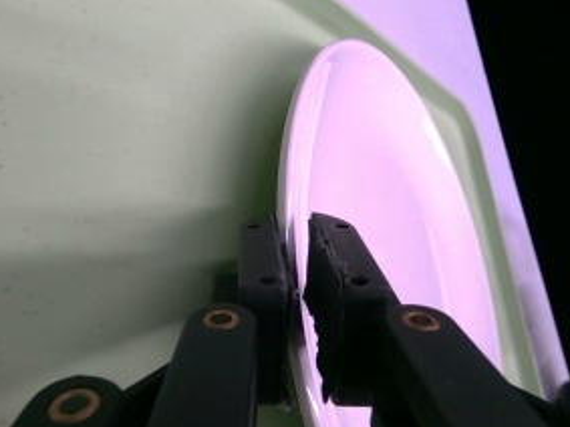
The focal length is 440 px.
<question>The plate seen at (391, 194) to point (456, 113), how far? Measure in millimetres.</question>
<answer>175 millimetres</answer>
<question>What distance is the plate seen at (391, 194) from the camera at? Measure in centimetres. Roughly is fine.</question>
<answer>21 centimetres</answer>
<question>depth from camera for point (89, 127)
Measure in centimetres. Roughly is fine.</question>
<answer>10 centimetres</answer>
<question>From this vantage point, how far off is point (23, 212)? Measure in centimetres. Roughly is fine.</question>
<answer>8 centimetres</answer>
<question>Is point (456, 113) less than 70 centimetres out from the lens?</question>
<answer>yep</answer>
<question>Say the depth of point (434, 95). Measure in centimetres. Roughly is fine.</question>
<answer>31 centimetres</answer>
